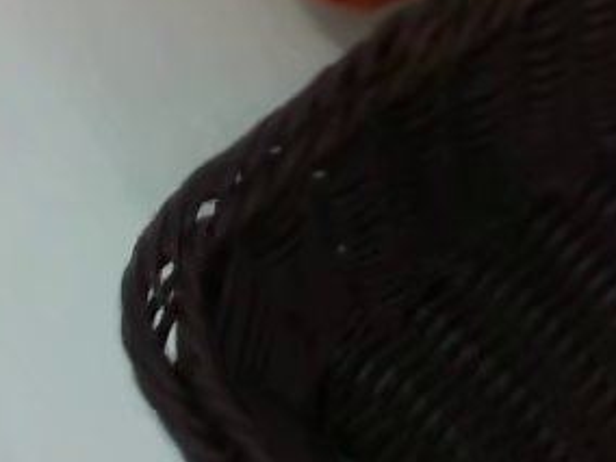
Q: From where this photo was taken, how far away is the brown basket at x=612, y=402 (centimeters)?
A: 33.2 cm
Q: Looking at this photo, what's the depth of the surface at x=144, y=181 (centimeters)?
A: 38.5 cm
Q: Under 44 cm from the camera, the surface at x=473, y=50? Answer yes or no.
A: yes
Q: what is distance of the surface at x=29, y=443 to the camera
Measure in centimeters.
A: 36.0 cm
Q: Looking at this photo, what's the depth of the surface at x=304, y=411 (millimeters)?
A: 336 mm
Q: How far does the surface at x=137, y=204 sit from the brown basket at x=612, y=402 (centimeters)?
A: 14.6 cm
